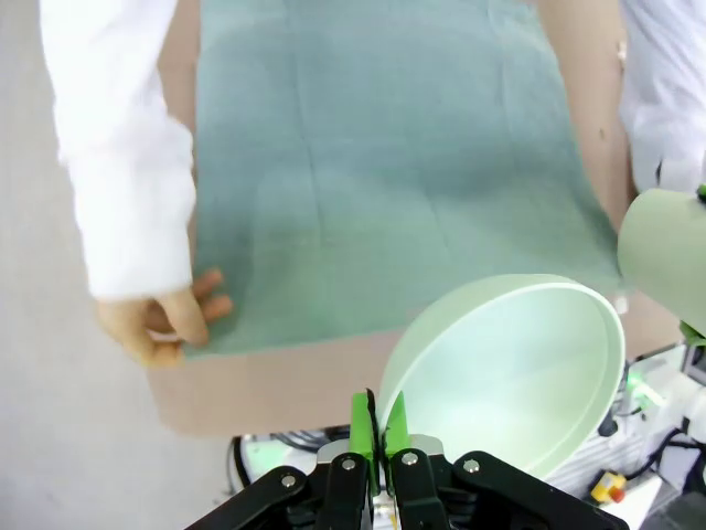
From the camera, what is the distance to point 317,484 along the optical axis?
0.326 ft

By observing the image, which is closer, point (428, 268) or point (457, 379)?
point (457, 379)

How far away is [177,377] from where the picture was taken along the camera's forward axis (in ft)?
1.412

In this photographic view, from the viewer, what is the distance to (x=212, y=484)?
145.5cm

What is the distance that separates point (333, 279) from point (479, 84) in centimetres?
30.3

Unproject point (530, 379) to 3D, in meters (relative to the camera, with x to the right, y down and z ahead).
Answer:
(0.092, 0.053, 0.182)

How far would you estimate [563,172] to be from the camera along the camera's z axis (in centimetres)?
49.3

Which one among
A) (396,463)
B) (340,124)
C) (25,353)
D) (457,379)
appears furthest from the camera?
(25,353)

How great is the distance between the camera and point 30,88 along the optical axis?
0.940 metres

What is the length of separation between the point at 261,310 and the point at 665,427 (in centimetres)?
103.3

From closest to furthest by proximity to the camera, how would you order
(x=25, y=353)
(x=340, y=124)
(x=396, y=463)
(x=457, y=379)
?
(x=396, y=463) → (x=457, y=379) → (x=340, y=124) → (x=25, y=353)

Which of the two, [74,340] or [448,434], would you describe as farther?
[74,340]

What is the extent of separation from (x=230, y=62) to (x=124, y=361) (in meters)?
1.230

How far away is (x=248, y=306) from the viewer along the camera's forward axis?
395mm

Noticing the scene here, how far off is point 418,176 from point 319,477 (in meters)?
0.392

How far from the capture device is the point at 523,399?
7.26 inches

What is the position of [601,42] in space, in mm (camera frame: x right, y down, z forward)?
(423, -382, 487)

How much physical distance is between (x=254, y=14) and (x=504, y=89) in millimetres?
322

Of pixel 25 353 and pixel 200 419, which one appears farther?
pixel 25 353

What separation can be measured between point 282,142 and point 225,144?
0.060 metres

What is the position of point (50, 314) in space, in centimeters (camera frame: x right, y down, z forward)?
(-104.1, 14.3, 113.2)

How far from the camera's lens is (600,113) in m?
0.509

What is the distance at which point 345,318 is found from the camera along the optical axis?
39.7 centimetres
